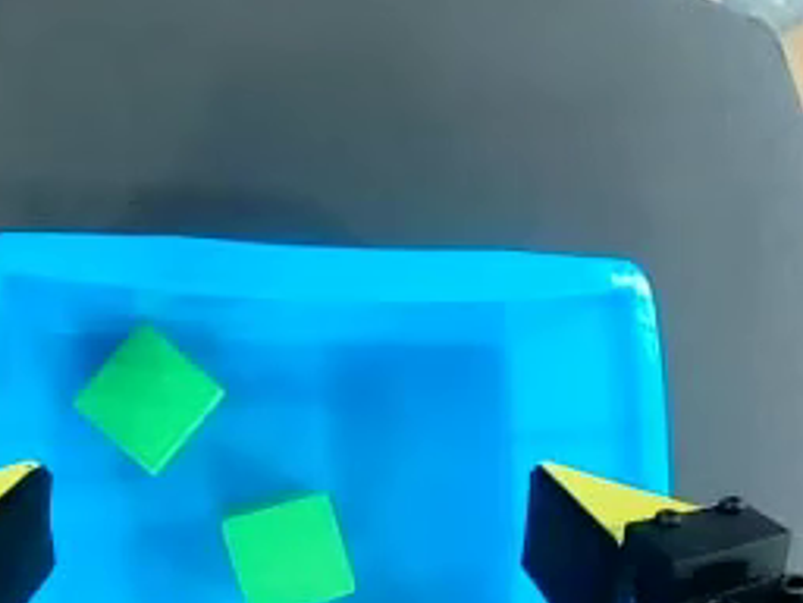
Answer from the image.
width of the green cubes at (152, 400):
3 centimeters
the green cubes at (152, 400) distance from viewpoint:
17 centimeters
